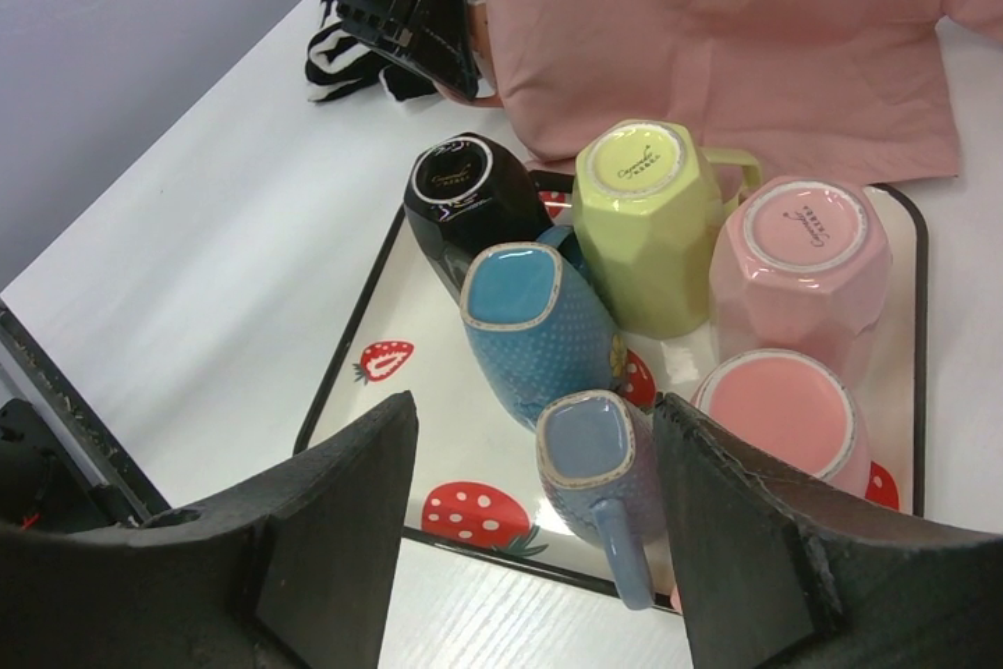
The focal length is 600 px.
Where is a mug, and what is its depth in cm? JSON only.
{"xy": [596, 456], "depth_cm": 25.2}
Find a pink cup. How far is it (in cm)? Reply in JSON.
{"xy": [801, 251], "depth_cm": 24.5}
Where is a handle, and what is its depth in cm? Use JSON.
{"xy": [621, 542], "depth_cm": 25.6}
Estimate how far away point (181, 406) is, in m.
0.46
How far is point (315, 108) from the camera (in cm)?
59.0
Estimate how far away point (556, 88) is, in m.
0.36
